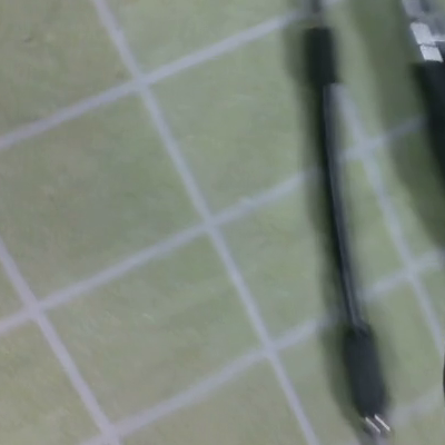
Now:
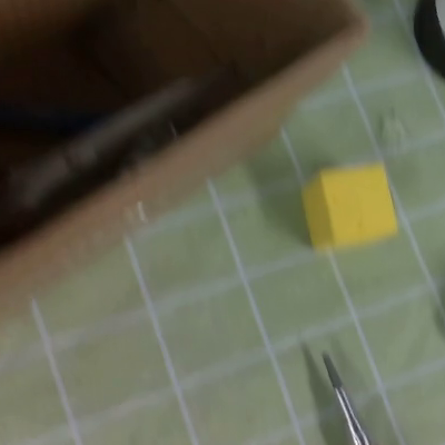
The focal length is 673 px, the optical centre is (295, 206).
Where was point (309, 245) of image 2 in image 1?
out of view
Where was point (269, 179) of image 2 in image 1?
out of view
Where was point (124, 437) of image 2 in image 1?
out of view
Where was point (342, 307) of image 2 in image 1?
out of view
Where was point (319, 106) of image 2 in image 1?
out of view
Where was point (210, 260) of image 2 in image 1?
out of view
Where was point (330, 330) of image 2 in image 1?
out of view
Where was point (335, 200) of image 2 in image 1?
out of view
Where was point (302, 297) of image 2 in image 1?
out of view
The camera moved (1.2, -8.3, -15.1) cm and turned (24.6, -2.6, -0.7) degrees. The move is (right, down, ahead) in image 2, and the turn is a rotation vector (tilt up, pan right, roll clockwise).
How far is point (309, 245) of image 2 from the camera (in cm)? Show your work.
Match in image 1: out of view, so can't triangulate
Estimated depth ≈ 35.3 cm
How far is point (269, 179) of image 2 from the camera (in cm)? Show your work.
Match in image 1: out of view, so can't triangulate
Estimated depth ≈ 35.7 cm
